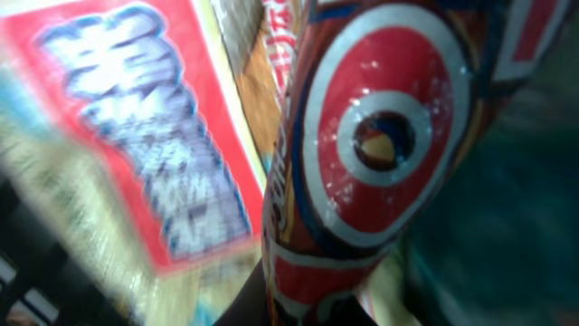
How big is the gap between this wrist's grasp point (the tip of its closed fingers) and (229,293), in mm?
25

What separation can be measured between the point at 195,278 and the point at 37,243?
92mm

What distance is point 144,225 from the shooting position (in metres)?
0.094

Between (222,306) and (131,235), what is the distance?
4.0 centimetres

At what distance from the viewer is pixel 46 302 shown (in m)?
0.138

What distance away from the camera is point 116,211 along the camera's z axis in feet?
0.298

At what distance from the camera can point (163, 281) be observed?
0.334 feet

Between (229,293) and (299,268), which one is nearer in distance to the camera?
(299,268)

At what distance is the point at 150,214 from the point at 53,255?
91 millimetres

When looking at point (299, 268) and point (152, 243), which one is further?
point (152, 243)

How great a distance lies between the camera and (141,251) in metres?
0.097

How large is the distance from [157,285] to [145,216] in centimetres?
2.8

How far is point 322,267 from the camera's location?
0.057 meters

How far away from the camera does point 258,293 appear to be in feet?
0.222

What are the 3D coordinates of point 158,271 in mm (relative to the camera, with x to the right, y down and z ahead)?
(-45, 37, 100)

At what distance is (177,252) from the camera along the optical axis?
9.8cm

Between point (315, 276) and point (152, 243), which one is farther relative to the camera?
point (152, 243)

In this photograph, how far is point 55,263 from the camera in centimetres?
14.2

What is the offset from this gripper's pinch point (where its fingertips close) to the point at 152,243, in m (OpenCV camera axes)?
(-0.045, -0.007, 0.001)

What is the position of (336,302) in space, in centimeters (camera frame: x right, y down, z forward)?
(0.9, 2.9, 6.1)

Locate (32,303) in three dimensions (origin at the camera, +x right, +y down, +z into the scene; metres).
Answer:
(-0.118, 0.064, 0.133)

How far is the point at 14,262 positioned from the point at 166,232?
92 millimetres
